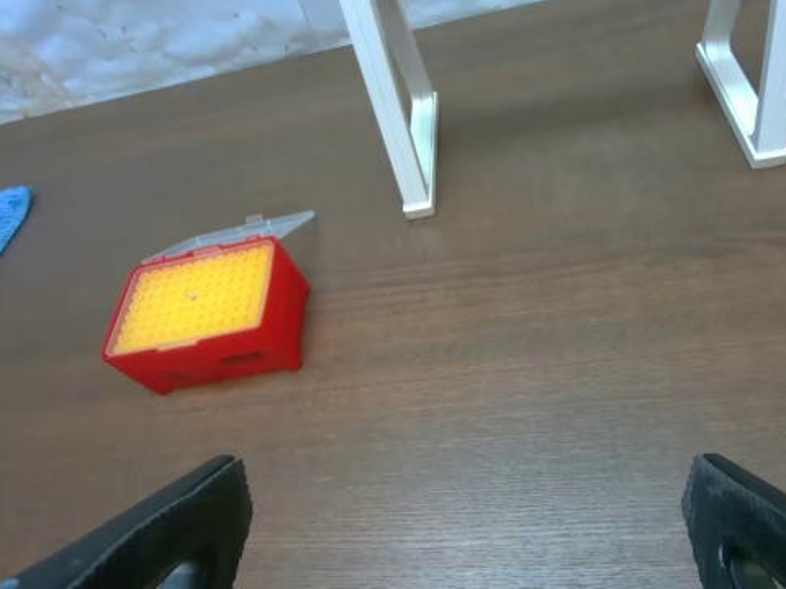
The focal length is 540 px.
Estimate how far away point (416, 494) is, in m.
0.33
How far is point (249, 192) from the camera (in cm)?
53.9
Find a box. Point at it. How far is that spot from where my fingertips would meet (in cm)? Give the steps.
Where the fingertips would meet: pixel (467, 487), depth ≈ 9.7 cm
Box: pixel (207, 314), depth ≈ 37.2 cm
Ahead = object depth - fingertip depth = 37.2 - 9.7 = 27.5 cm
Right of the fingertips ≈ -18.0 cm
Down from the fingertips ≈ -2.2 cm
Total distance = √(ahead² + right² + down²) = √(27.5² + (-18.0)² + (-2.2)²) = 32.9 cm
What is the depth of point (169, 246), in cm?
51.5
